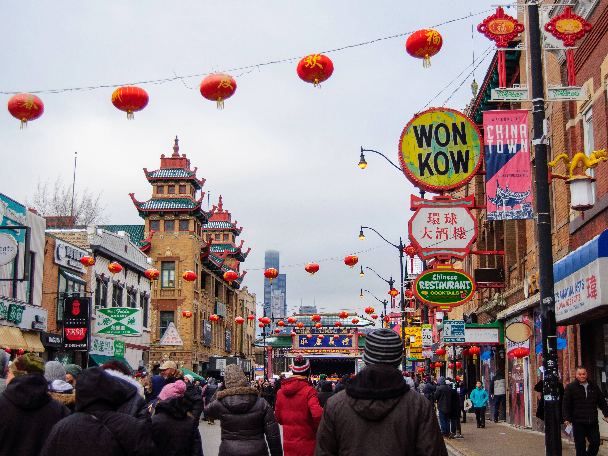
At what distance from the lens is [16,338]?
27090mm

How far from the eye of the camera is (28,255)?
76.8ft

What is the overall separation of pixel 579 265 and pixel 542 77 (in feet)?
11.9

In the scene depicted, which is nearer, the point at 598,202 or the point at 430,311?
the point at 598,202

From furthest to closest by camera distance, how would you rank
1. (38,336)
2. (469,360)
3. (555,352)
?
(469,360) > (38,336) > (555,352)

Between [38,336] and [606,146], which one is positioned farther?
[38,336]

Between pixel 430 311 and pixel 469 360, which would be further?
pixel 430 311

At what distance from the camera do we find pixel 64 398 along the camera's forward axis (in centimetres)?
651

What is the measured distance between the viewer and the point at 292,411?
8603mm

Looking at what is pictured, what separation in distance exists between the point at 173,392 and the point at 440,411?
1387 centimetres

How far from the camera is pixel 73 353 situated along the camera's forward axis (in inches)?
1330

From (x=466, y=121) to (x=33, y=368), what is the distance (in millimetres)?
16113

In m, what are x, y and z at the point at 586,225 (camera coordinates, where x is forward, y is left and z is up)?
(15.93, -6.26, 0.06)

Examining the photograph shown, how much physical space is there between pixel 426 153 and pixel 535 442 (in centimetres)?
794

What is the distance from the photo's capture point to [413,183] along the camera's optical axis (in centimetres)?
1962

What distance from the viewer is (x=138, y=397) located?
723 cm

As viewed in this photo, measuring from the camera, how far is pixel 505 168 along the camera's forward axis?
1683cm

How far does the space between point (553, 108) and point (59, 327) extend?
23.3 metres

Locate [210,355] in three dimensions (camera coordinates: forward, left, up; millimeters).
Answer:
(65059, 8444, -11511)

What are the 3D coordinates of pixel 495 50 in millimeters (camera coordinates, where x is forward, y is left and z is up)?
(16689, -4447, 4123)

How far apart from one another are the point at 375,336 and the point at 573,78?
1040 cm

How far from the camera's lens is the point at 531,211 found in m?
16.5

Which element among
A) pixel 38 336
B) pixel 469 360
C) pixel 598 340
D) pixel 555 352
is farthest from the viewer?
pixel 469 360
